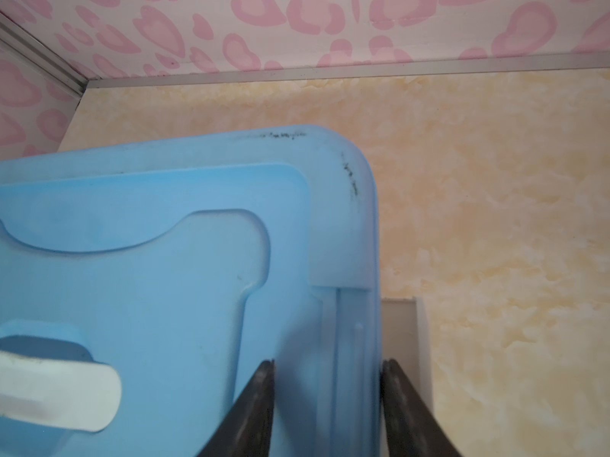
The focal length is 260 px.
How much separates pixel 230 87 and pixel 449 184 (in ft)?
1.141

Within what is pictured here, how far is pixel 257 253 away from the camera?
117mm

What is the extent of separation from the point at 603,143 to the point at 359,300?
319 mm

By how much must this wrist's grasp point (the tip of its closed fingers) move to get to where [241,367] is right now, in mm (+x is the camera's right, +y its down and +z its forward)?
(-33, 3, 14)

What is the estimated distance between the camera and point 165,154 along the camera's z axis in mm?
145

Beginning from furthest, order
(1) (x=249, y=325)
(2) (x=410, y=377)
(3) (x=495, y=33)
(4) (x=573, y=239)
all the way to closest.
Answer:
(3) (x=495, y=33) > (4) (x=573, y=239) > (1) (x=249, y=325) > (2) (x=410, y=377)

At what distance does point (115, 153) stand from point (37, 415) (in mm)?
127

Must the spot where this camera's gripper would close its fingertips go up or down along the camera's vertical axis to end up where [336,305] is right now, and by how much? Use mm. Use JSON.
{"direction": "up", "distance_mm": 25}

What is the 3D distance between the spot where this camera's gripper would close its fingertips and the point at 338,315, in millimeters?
23

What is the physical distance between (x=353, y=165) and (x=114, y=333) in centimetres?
13.7

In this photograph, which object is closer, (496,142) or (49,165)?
(49,165)

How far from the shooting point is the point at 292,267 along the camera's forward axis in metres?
0.110

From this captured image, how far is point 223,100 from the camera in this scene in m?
0.409

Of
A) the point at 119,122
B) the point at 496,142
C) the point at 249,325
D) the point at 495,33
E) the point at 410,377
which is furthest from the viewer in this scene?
the point at 119,122

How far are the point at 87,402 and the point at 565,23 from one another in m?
0.490

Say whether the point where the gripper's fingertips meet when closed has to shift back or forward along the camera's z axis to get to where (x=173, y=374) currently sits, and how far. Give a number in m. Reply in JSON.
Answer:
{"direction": "forward", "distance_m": 0.024}

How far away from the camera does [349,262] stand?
0.092m

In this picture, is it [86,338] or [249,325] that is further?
[86,338]

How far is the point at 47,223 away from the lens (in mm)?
166

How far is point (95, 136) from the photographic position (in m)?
0.486

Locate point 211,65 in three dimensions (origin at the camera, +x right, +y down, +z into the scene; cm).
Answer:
(-15.4, -25.7, 44.7)

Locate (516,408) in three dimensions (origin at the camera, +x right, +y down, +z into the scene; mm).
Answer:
(173, 138, 194)

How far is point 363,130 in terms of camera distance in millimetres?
315

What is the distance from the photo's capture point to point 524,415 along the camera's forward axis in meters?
0.191

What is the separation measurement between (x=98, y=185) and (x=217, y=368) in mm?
125

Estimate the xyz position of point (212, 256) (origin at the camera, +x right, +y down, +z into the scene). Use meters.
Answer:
(-0.043, 0.012, 0.125)

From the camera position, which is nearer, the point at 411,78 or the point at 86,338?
the point at 86,338
